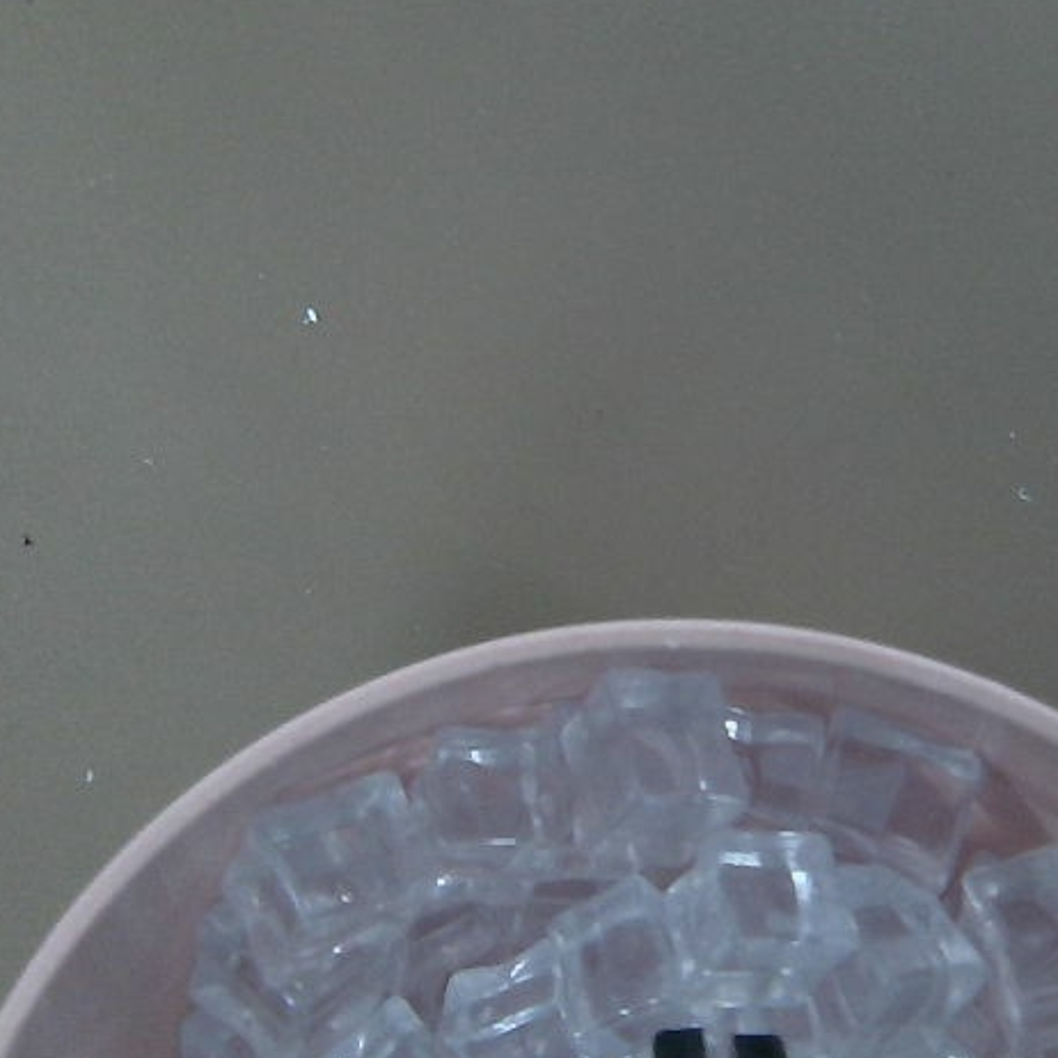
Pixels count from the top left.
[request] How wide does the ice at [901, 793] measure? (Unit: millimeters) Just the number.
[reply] 22
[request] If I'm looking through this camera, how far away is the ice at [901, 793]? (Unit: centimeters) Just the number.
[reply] 15.4
